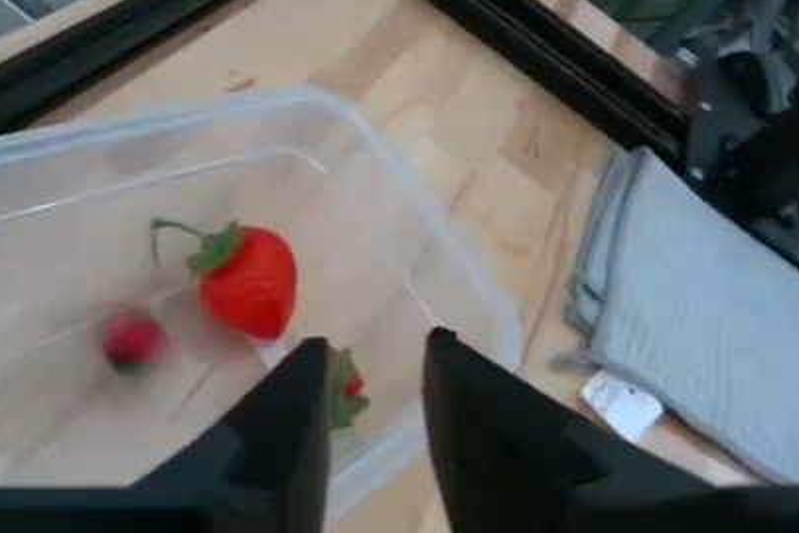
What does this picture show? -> A dark gripper reaches over a clear container with red fruit-like items in it, on a wooden surface beside a folded grey cloth.
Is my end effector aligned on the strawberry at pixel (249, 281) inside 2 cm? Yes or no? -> No
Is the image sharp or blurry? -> Somewhat blurry
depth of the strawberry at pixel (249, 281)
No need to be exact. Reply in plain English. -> The strawberry at pixel (249, 281) lies at roughly 24 cm from the camera.
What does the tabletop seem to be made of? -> It seems to be made of light-coloured wood.
